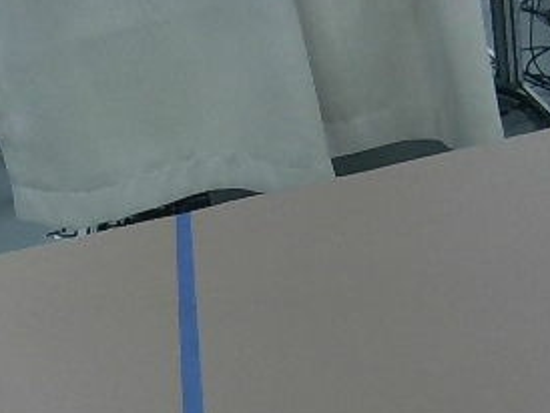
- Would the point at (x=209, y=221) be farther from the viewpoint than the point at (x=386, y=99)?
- no
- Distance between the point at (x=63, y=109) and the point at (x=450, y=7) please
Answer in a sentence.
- They're about 48 centimetres apart.
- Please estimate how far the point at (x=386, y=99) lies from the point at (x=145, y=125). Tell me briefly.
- Looks like 31 centimetres.
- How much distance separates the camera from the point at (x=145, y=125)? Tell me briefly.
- 119 centimetres from the camera.
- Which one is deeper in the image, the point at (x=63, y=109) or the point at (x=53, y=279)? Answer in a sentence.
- It would be the point at (x=63, y=109).
